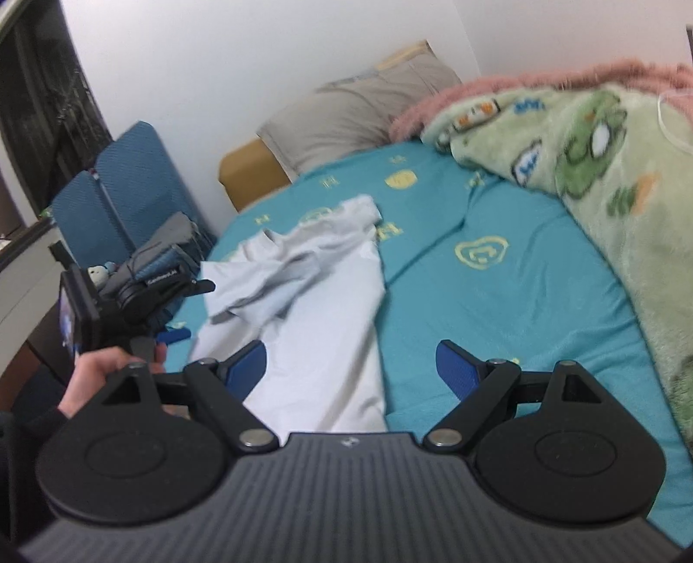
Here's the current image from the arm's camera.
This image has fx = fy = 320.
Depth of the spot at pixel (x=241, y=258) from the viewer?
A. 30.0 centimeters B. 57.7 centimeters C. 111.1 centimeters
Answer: B
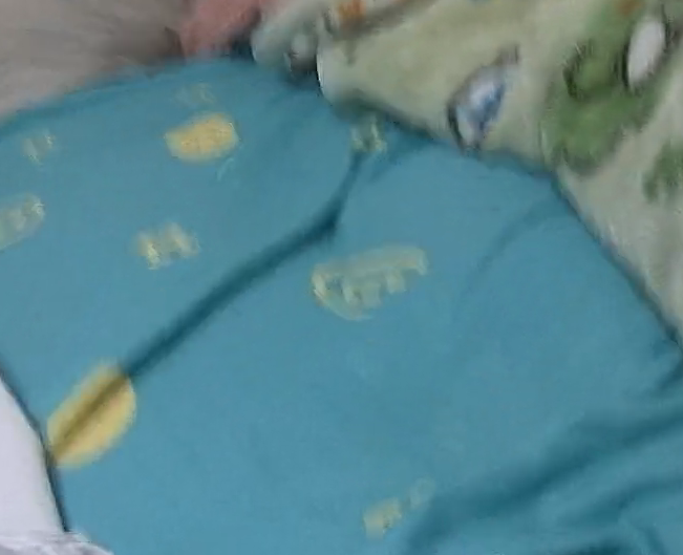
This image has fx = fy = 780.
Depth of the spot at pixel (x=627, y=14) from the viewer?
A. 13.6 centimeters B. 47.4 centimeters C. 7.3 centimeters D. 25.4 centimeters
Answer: B
